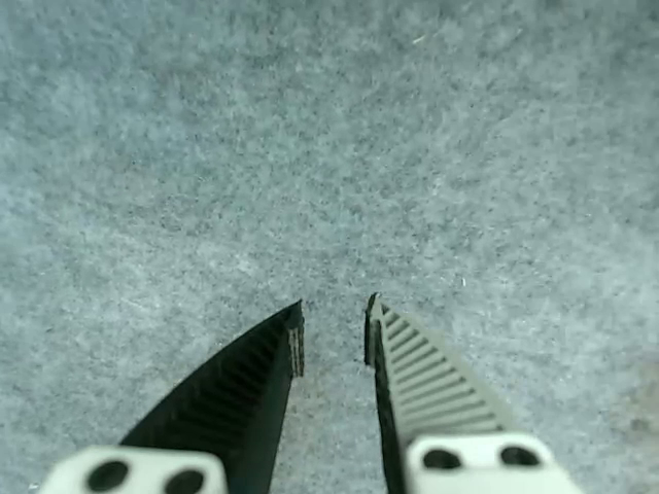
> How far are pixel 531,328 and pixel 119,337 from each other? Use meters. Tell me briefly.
Measured point to point, pixel 531,328 and pixel 119,337 are 0.136 meters apart.
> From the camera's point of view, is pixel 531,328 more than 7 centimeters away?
yes
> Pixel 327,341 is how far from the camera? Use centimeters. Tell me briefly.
The distance from the camera to pixel 327,341 is 15.5 centimeters.
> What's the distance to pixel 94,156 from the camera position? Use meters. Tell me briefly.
In camera coordinates, pixel 94,156 has a depth of 0.133 meters.
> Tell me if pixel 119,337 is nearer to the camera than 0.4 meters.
yes
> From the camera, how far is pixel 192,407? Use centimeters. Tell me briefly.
Pixel 192,407 sits 8.8 centimeters from the camera.
